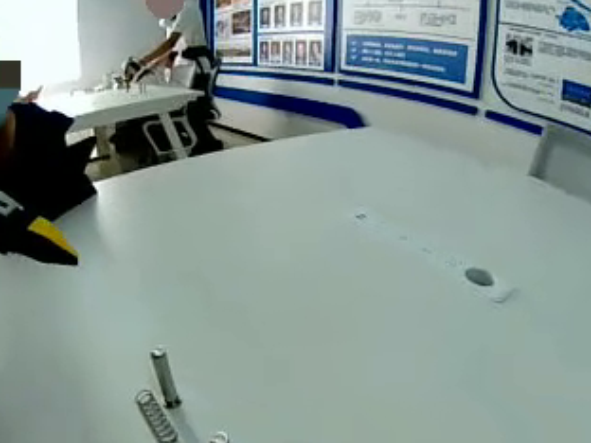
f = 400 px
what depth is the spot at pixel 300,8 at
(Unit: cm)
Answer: That's 307.7 cm.
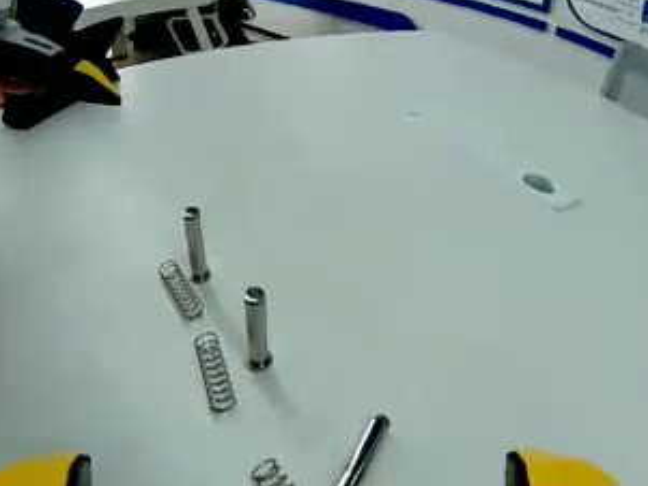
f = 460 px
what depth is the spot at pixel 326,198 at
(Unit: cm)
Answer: That's 42.3 cm.
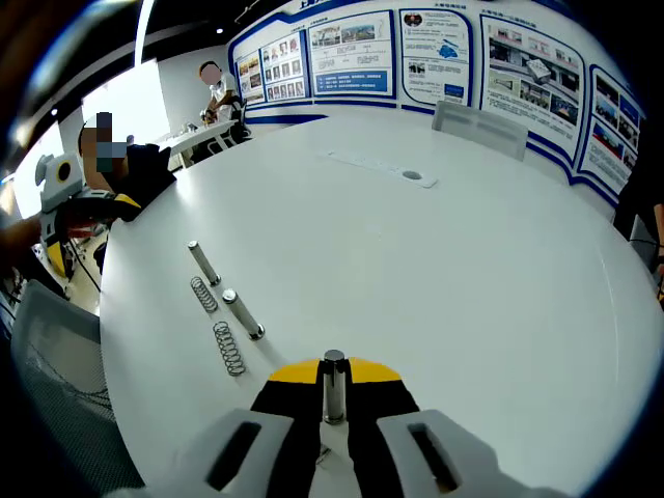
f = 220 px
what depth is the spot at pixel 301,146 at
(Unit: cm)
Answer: That's 57.6 cm.
